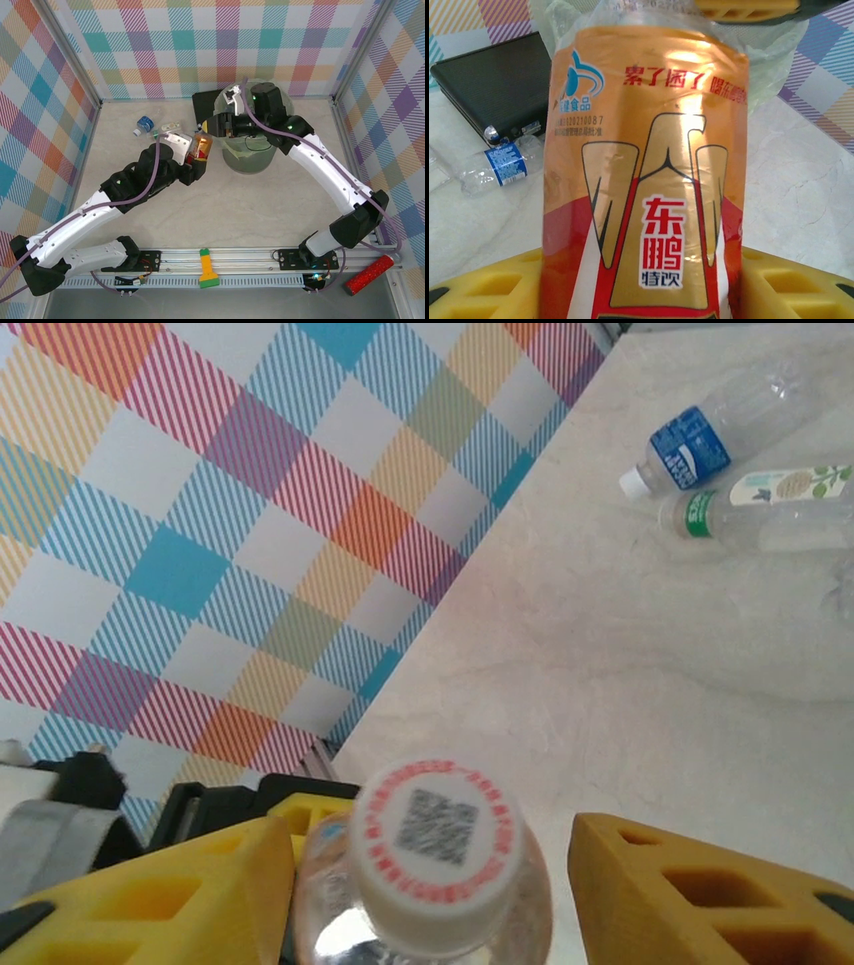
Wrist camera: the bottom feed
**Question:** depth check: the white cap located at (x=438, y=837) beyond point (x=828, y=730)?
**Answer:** No

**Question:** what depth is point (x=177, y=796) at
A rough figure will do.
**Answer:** 194 mm

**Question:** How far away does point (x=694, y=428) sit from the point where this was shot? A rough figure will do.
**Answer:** 458 mm

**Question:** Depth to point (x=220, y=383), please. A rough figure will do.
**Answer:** 551 mm

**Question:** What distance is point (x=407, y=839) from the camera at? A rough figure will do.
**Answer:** 78 mm

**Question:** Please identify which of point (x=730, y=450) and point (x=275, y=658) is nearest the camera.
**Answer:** Point (x=730, y=450)

